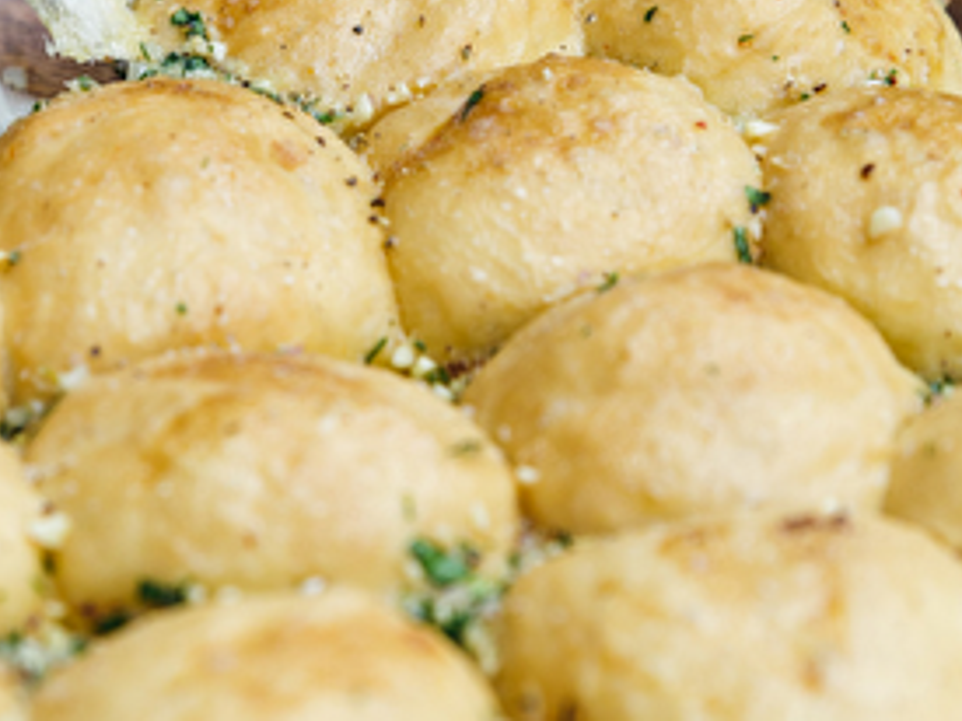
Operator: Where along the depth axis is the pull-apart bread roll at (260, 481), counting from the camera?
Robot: 11.6 inches
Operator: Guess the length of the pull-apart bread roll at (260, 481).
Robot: 2.4 inches
